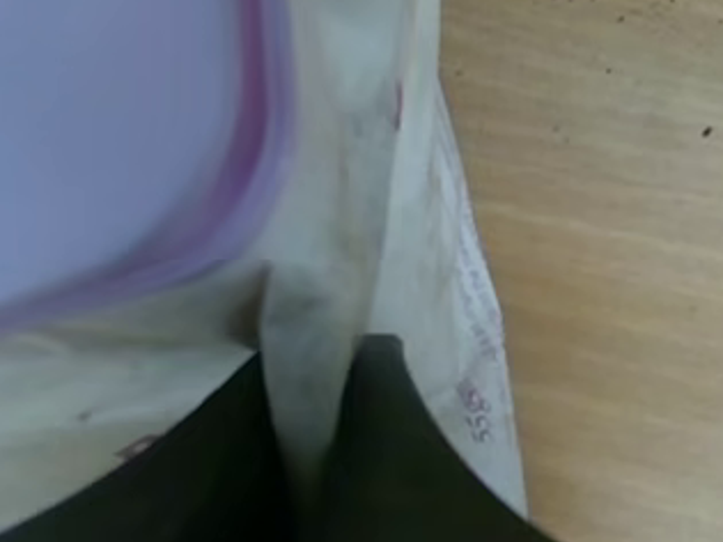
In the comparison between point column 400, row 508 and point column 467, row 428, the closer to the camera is point column 400, row 508.
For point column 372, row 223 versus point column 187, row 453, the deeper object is point column 372, row 223.
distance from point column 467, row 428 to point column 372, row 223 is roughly 4 cm
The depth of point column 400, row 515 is 8 cm.
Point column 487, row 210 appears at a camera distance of 16 cm.
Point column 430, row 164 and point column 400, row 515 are 9 cm apart.
